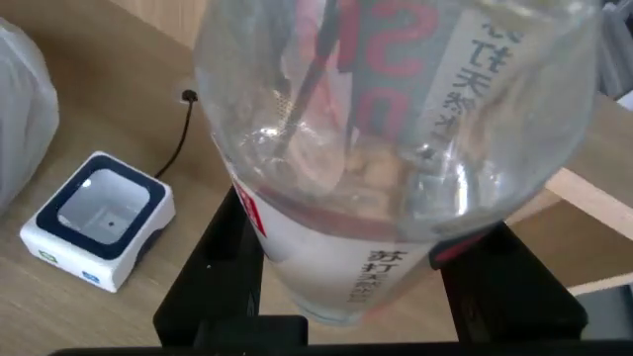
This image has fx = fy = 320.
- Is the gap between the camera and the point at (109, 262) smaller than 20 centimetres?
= No
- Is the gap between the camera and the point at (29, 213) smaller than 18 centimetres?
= No
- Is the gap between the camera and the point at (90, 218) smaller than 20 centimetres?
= No
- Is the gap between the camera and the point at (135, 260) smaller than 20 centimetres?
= No
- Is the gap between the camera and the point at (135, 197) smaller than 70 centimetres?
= Yes
